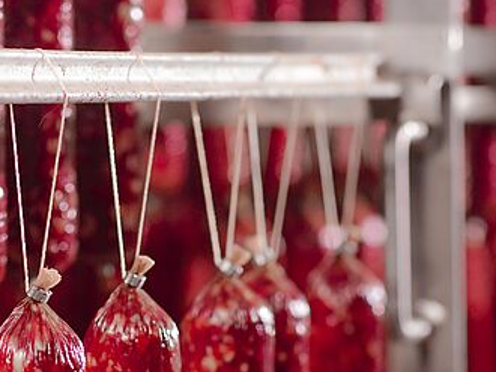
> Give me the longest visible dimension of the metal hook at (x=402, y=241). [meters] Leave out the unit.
0.18
